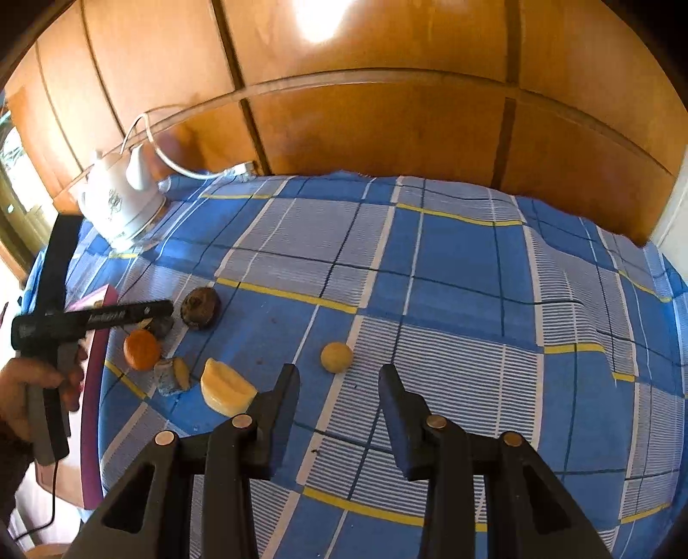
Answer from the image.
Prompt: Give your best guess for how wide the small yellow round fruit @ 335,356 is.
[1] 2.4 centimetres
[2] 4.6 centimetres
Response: 1

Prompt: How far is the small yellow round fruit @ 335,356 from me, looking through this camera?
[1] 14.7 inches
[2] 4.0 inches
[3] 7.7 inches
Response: 3

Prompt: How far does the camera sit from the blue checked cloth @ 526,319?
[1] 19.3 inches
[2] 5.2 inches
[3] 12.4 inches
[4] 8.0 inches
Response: 4

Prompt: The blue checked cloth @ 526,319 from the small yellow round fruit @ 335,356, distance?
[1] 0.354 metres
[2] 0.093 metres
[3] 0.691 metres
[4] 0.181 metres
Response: 4

